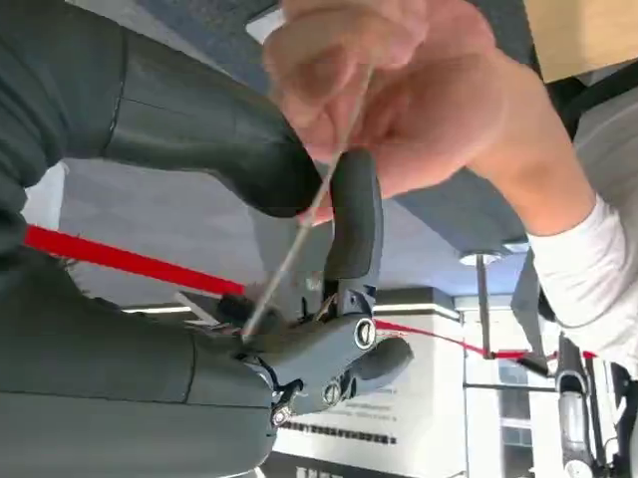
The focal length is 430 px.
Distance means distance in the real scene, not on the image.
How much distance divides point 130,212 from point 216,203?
0.775 metres

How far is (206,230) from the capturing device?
11.492 ft

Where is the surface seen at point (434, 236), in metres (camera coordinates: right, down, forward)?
(0.855, -0.018, 3.199)

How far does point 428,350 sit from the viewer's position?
4.454m

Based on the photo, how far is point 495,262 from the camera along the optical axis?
3634 mm

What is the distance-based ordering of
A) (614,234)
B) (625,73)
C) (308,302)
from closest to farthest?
(614,234)
(625,73)
(308,302)

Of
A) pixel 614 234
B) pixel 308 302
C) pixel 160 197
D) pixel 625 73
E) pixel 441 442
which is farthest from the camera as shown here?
pixel 441 442

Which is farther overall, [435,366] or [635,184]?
[435,366]

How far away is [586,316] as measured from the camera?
54.2cm

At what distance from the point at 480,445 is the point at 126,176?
4192 millimetres

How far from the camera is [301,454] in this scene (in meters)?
4.631

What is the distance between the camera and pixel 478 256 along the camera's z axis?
3536mm

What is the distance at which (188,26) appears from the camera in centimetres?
142.4

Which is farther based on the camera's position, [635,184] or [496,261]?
[496,261]

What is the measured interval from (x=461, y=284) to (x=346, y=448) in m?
2.085

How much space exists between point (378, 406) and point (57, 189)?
3.533 metres

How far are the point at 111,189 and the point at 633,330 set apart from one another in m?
2.951

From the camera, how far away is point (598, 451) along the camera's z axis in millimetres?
1391

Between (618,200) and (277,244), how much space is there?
72.0 cm

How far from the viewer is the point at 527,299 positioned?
2875 millimetres

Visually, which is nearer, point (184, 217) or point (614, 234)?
point (614, 234)

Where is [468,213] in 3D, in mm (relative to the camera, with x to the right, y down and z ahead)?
(952, -162, 2749)

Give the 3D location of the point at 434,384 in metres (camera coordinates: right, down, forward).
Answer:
(1.157, 1.470, 4.308)
